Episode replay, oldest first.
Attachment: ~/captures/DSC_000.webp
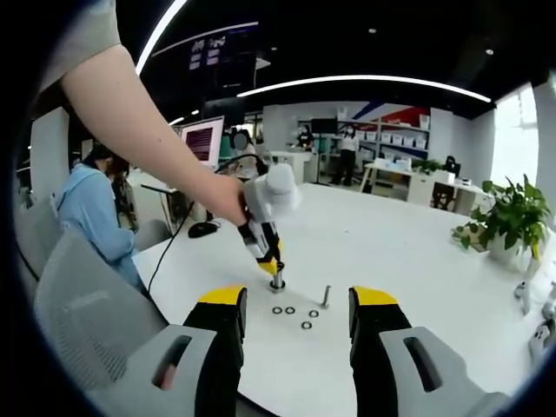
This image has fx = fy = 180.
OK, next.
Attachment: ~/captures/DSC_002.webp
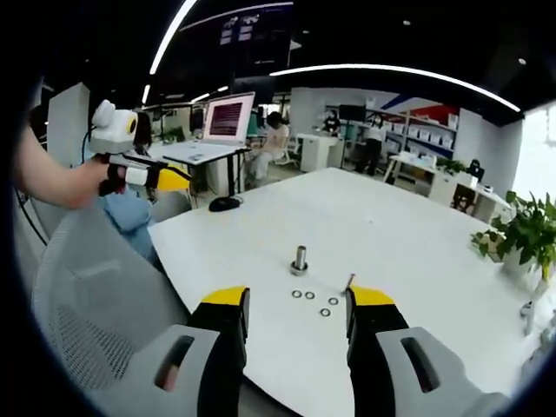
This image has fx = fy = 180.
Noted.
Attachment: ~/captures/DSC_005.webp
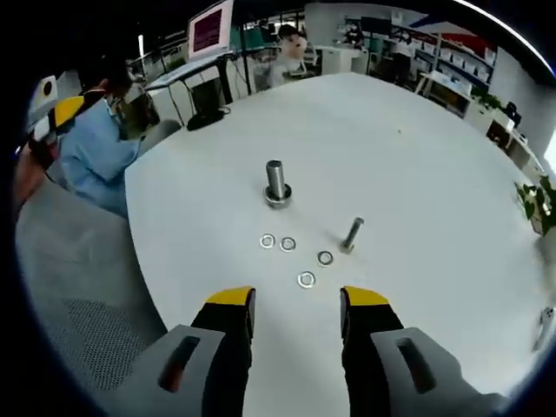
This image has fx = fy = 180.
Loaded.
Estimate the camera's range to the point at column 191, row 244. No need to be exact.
22 centimeters

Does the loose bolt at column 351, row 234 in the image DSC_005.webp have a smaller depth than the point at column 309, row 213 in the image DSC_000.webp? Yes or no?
Yes

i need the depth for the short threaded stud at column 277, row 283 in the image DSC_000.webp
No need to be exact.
36 centimeters

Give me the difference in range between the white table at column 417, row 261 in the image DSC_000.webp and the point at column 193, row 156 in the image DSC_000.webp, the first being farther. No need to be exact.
24 centimeters

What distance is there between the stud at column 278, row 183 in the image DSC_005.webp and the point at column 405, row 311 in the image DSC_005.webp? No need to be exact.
21 centimeters

